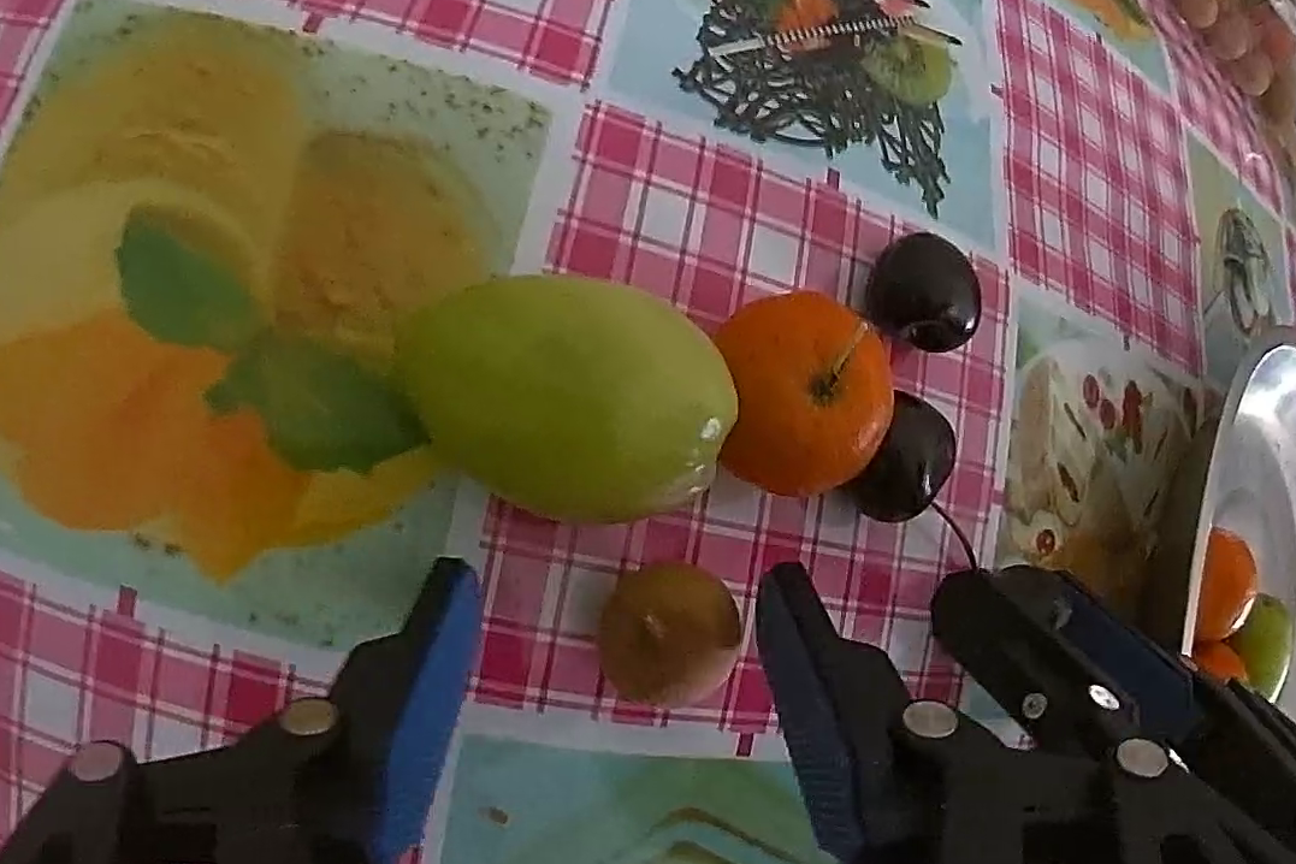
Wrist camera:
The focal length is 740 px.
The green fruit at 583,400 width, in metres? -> 0.036 metres
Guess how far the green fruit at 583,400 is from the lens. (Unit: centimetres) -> 10.2 centimetres
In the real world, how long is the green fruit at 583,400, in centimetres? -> 5.1 centimetres
